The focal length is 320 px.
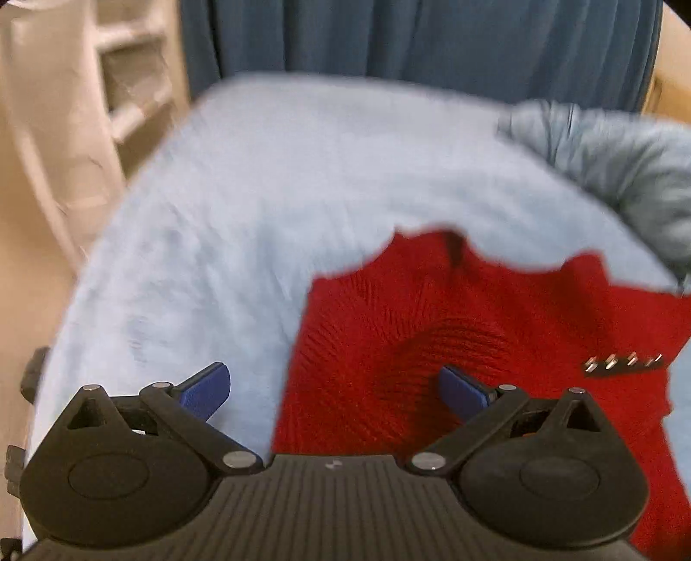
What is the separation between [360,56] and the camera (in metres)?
0.86

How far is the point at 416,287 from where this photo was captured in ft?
1.03

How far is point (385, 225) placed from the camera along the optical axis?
418 millimetres

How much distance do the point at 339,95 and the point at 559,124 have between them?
0.64 metres

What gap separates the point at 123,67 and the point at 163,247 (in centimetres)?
60.9

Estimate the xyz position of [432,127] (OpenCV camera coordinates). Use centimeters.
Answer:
(23.4, -40.2, 70.6)

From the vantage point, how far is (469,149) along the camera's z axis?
25.23 inches

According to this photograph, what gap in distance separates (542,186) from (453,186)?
25.9 centimetres

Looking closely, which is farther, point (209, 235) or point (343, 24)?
point (343, 24)

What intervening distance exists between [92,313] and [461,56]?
124.0 centimetres

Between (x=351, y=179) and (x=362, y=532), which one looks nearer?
(x=362, y=532)

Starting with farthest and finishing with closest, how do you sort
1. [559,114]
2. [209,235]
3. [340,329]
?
[559,114] > [209,235] > [340,329]

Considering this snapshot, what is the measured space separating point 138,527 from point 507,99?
1.39 metres

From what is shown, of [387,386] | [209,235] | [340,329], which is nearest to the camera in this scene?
[387,386]

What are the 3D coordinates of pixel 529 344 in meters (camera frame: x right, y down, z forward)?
(0.190, 0.055, 0.276)

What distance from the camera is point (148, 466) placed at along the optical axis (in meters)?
0.05

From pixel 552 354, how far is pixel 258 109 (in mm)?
802

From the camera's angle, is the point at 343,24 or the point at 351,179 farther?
the point at 343,24

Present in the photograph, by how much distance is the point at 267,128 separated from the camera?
619mm

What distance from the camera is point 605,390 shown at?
23.7cm

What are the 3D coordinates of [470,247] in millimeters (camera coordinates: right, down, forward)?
(151, -47, 344)

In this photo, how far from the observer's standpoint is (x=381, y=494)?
5.1 centimetres

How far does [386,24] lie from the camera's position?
785 millimetres
